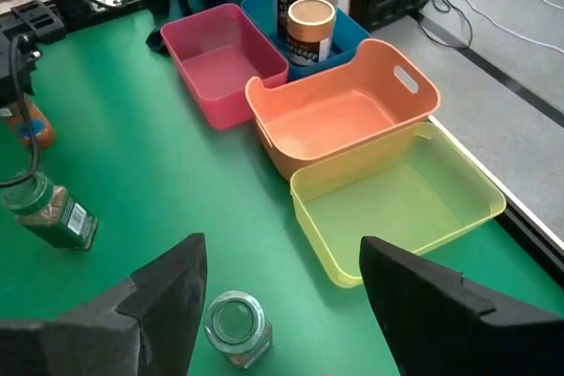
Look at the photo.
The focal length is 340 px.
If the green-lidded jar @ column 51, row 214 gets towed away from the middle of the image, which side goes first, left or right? left
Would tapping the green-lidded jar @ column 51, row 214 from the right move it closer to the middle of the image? no
